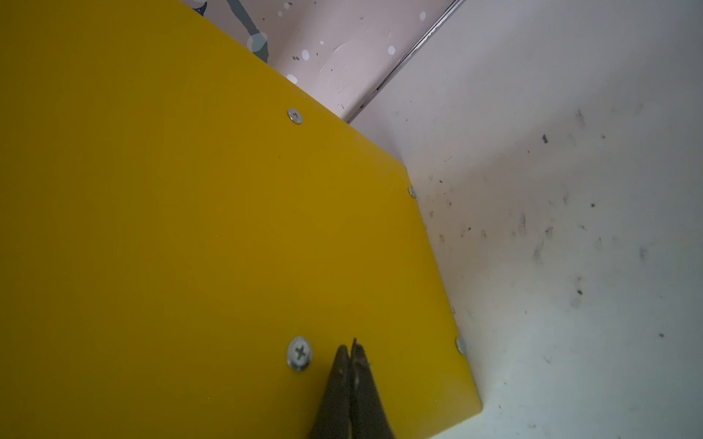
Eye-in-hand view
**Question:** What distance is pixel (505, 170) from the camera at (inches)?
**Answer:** Looking through the camera, pixel (505, 170) is about 7.3 inches away.

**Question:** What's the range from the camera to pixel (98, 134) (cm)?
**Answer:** The estimated depth of pixel (98, 134) from the camera is 7.7 centimeters.

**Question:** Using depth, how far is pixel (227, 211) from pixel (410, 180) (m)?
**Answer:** The distance from pixel (227, 211) to pixel (410, 180) is 0.191 meters.

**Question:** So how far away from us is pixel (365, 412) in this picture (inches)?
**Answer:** Pixel (365, 412) lies at roughly 2.5 inches from the camera.

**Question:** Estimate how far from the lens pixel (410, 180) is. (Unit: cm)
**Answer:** Pixel (410, 180) lies at roughly 25.0 centimeters from the camera.

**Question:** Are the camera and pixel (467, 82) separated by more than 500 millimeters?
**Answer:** No

